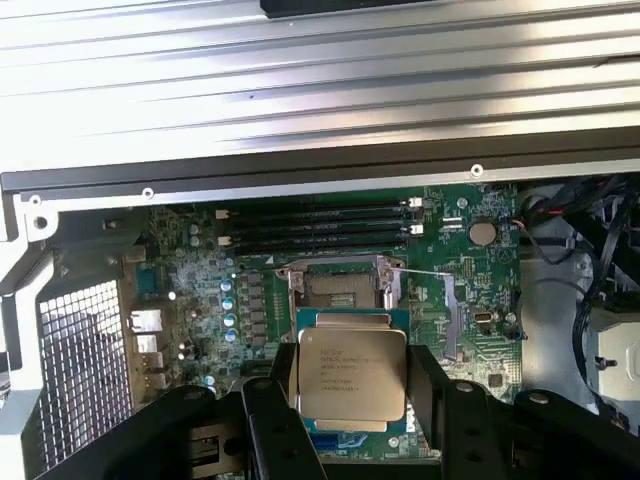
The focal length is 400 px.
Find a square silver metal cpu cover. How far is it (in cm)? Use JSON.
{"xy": [352, 370], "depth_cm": 14.0}
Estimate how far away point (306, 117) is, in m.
0.333
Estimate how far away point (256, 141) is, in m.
0.337
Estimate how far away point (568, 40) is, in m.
0.317
